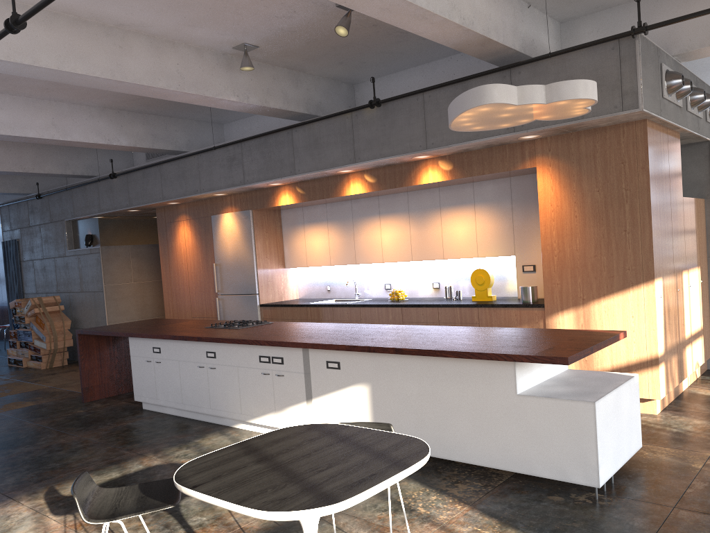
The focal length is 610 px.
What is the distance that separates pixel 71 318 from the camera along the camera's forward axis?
1191 centimetres

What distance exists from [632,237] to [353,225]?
3962 millimetres

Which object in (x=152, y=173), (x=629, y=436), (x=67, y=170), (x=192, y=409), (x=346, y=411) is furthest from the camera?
(x=67, y=170)

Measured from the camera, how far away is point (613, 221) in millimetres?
5759

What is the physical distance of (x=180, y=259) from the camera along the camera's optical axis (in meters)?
10.3

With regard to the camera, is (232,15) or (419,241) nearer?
(232,15)

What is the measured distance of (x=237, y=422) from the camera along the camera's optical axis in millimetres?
6295

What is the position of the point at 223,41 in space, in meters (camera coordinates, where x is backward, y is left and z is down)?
(-6.32, 1.62, -2.45)

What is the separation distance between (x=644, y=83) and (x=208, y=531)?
4.79 metres

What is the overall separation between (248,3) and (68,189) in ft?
24.6

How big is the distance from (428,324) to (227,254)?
12.2 ft

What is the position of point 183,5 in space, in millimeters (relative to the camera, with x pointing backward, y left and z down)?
(-5384, 1736, -2401)

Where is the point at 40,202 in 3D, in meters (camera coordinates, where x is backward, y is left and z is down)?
(-12.35, 6.85, -1.55)

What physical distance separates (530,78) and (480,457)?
343 cm

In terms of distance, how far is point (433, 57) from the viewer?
24.2 ft

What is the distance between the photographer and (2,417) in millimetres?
7539

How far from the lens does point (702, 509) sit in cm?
373

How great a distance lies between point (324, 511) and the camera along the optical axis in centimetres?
186

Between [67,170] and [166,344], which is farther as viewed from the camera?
[67,170]

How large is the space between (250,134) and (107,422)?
4949mm

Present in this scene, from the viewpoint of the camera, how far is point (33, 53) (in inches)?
203

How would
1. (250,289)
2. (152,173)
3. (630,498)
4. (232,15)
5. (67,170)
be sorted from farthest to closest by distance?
(67,170) → (152,173) → (250,289) → (232,15) → (630,498)

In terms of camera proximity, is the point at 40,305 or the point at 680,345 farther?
the point at 40,305
